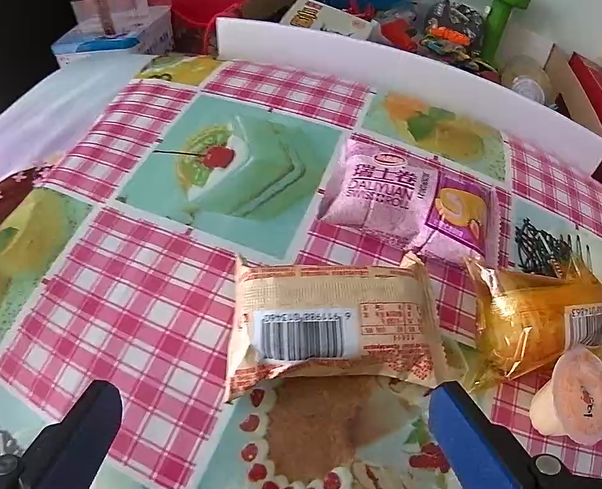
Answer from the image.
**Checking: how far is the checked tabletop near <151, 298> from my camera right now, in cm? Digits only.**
18.5

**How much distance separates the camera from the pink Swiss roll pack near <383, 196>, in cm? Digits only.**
19.8

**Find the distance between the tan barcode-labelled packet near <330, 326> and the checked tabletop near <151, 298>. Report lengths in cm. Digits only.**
9.8

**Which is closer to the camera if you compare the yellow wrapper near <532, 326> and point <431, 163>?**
yellow wrapper near <532, 326>

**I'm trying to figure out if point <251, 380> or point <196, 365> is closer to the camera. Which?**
point <251, 380>

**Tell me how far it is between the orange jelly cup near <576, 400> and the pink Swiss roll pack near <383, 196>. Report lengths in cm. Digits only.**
14.4

